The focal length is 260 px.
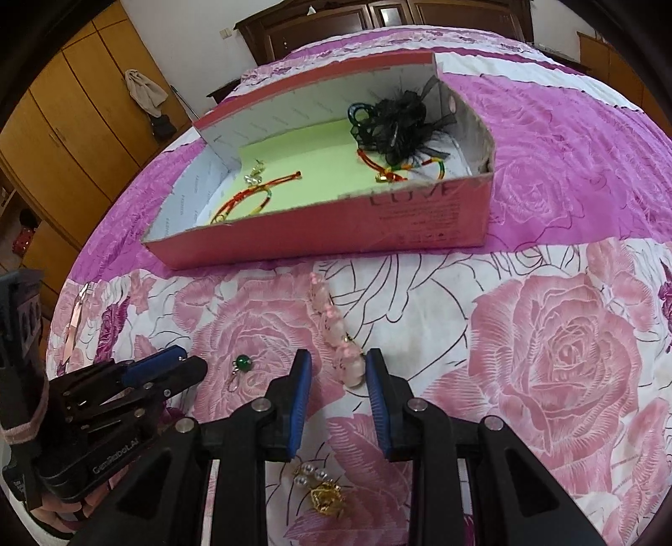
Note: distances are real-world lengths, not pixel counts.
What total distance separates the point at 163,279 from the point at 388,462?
0.24 metres

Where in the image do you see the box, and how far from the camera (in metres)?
(420, 227), 0.128 metres

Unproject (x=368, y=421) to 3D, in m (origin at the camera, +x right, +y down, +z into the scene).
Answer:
(0.015, 0.061, 0.109)

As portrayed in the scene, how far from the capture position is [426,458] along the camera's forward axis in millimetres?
53

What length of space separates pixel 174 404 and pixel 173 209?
0.19m

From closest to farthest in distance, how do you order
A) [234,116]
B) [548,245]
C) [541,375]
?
[541,375], [548,245], [234,116]

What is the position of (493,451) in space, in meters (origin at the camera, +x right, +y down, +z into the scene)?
(0.044, 0.044, 0.052)

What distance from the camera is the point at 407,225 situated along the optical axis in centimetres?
12.8

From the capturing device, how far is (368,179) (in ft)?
0.62

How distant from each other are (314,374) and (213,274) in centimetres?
12.1

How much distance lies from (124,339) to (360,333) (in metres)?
0.23

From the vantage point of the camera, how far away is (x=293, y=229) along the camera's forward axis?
0.460 ft

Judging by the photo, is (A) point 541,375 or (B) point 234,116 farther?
(B) point 234,116

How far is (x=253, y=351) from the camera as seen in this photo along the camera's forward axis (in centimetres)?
14.5

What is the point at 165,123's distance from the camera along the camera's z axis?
1440 mm

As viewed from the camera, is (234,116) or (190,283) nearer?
(190,283)

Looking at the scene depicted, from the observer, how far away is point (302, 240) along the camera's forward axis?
149 mm

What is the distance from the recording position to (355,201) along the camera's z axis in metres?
0.12
